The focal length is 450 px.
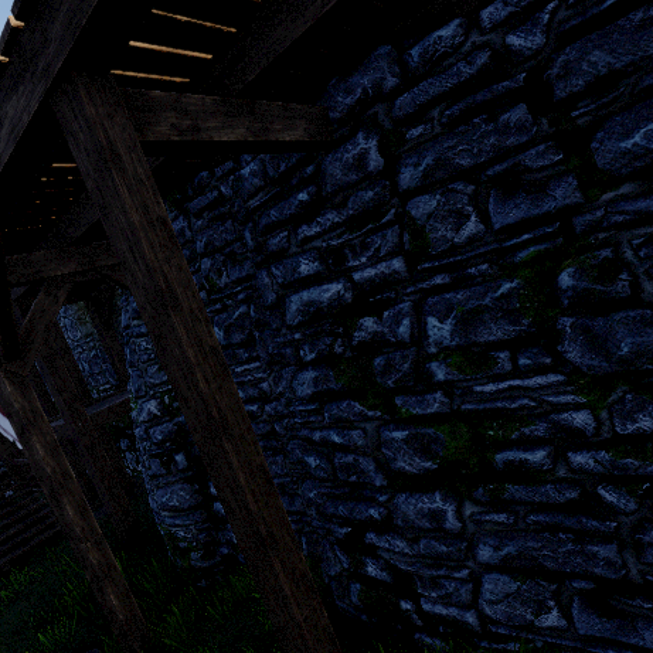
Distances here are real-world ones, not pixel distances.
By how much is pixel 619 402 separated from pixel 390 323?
6.57ft

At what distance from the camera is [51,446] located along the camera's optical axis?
5645 millimetres

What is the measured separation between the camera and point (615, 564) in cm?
336

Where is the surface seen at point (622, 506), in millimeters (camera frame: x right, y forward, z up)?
(2224, 3277, -1360)

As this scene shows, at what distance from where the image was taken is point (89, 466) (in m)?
9.36

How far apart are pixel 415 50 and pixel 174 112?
6.84 ft

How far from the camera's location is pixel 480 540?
13.0ft

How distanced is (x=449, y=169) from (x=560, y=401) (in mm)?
2087

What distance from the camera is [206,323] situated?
297cm

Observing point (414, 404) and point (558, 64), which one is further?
point (414, 404)

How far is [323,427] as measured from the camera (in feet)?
17.0

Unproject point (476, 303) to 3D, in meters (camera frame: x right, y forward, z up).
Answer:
(1.27, 3.84, 0.17)

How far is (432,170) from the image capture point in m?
3.95

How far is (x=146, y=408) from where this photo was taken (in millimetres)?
7033

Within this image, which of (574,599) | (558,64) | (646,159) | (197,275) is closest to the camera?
(646,159)

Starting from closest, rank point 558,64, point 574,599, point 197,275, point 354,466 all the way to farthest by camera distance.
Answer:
point 558,64 < point 574,599 < point 354,466 < point 197,275

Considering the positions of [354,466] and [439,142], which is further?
[354,466]

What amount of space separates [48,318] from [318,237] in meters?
3.73

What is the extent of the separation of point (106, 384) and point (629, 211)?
51.1 feet

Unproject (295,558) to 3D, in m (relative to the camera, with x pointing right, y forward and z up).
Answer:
(-0.22, 3.09, -1.66)

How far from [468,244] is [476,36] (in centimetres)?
154

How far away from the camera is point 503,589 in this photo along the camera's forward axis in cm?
386

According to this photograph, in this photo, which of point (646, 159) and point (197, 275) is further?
point (197, 275)
